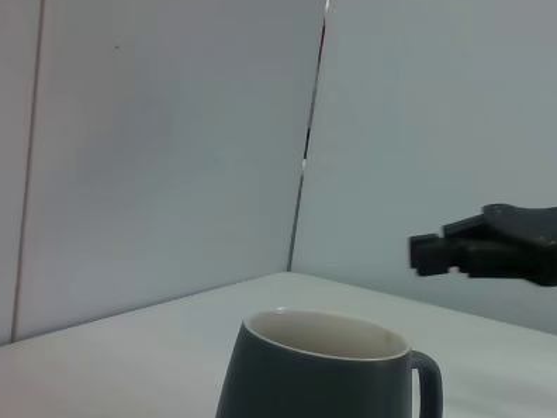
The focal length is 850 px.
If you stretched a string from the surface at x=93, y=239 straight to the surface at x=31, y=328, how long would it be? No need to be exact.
8 centimetres
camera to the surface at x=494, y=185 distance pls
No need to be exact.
Maybe 85 centimetres.
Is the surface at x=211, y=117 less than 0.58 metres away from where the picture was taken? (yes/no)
No
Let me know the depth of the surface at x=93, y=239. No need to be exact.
63 centimetres, roughly.
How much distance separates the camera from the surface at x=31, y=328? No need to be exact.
60 centimetres or so.
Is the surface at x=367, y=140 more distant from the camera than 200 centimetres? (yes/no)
No
